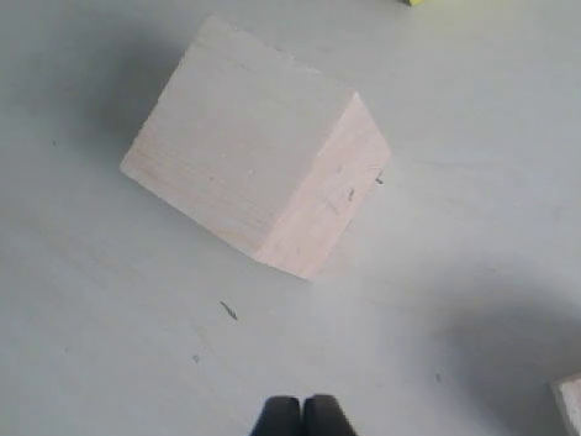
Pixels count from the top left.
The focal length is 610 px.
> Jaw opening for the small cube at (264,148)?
Roughly 10.9cm
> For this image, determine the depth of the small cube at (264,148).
Roughly 25.0cm
